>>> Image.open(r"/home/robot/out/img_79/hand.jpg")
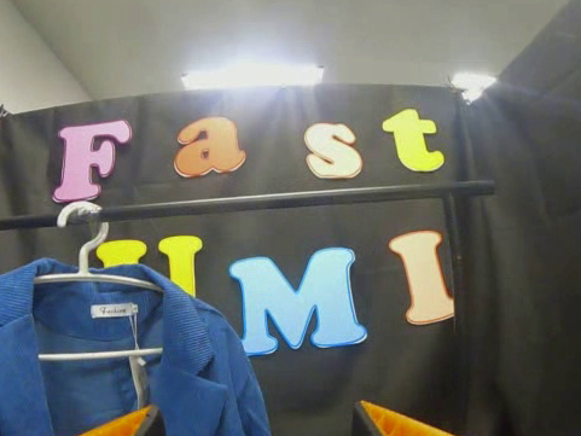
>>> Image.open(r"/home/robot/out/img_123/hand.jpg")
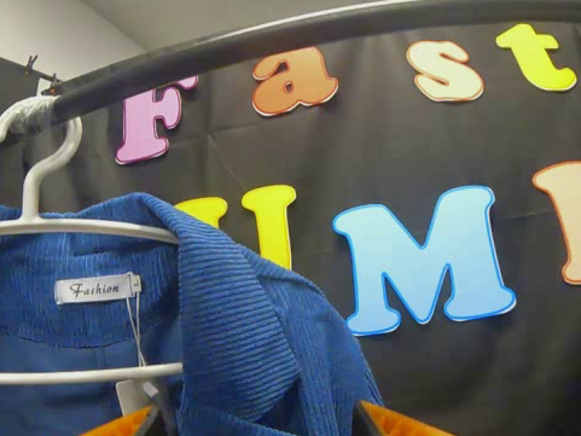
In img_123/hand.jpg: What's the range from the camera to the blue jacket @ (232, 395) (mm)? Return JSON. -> {"answer_mm": 179}
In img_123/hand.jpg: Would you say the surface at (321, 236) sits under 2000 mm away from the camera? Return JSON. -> {"answer": true}
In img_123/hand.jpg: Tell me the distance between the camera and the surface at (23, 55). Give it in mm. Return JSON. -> {"answer_mm": 1660}
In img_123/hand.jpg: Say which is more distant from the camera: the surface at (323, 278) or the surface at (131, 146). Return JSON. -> {"answer": "surface at (131, 146)"}
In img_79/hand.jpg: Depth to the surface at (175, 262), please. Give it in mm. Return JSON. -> {"answer_mm": 1096}
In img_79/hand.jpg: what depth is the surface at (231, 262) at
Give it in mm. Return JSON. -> {"answer_mm": 1100}
